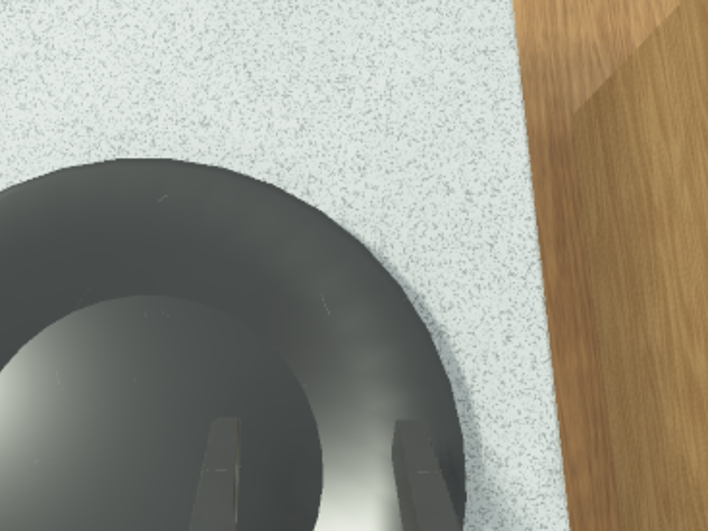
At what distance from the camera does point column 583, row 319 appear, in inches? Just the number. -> 42.7
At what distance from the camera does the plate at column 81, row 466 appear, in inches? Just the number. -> 10.5
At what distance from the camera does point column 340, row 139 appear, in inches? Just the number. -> 12.2
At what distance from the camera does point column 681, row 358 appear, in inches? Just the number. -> 34.4
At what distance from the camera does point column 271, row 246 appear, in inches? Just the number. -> 11.1
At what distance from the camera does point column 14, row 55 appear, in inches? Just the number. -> 11.9
